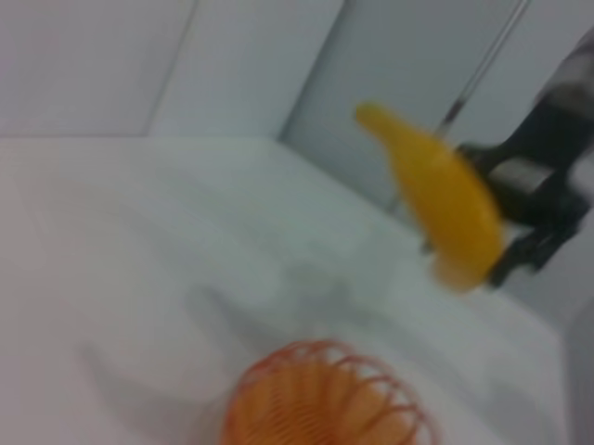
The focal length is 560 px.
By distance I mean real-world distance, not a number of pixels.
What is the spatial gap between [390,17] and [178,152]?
1.392 ft

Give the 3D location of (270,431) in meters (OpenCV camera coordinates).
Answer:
(-0.012, 0.125, 0.344)

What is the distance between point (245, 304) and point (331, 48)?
0.609 metres

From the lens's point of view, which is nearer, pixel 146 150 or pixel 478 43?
pixel 146 150

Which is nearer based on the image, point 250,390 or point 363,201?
point 250,390

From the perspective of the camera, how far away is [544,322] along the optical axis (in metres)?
0.843

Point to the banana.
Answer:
(436,190)

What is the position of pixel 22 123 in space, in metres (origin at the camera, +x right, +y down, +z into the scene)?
(-0.259, -0.098, 0.552)

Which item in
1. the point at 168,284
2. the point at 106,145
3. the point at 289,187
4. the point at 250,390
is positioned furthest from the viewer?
the point at 289,187

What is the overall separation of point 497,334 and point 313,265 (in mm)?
261

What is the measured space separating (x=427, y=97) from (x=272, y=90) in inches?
9.73

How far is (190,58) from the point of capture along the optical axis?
69.9cm

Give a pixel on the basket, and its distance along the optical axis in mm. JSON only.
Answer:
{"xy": [320, 399], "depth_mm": 382}

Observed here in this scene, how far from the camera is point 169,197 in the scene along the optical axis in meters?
0.599

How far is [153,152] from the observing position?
0.690 metres

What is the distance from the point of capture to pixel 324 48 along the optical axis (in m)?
0.965

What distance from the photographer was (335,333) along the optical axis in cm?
51.5

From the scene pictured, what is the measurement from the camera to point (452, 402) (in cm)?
50.7

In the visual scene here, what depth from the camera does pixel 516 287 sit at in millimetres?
875
